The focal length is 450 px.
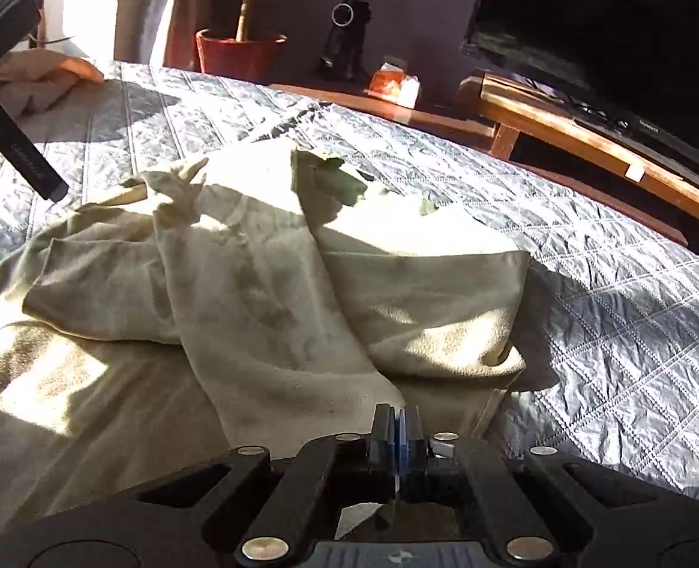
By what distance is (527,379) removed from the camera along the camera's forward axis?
0.28m

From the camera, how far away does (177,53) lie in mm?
1151

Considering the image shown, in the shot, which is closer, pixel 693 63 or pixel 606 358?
pixel 606 358

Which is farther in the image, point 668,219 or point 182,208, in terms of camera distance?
point 668,219

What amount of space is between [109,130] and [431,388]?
1.483ft

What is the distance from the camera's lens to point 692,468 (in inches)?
9.16

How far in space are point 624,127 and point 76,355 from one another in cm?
122.6

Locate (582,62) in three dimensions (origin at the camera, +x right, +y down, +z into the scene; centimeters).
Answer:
(56.0, -56.8, 91.0)

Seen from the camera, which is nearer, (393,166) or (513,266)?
(513,266)

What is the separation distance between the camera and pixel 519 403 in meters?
0.26

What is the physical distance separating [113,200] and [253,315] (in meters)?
0.18

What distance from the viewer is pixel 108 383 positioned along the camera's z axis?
8.35 inches

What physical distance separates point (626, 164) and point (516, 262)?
78.7cm

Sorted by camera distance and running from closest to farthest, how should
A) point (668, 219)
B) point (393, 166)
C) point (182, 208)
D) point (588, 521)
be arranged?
point (588, 521) → point (182, 208) → point (393, 166) → point (668, 219)

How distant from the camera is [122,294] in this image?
0.26 metres

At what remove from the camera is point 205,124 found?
492mm

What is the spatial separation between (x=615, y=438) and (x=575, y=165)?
3.017 feet

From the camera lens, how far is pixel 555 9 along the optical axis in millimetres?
853

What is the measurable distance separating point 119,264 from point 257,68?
992mm

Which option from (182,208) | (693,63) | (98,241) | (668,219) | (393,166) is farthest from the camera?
(668,219)

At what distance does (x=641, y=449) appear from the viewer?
24.1cm

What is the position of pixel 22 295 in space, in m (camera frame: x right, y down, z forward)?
(-0.219, 0.003, 0.239)

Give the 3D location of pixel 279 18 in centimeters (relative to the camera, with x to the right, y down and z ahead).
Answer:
(-22.3, -77.9, 114.3)
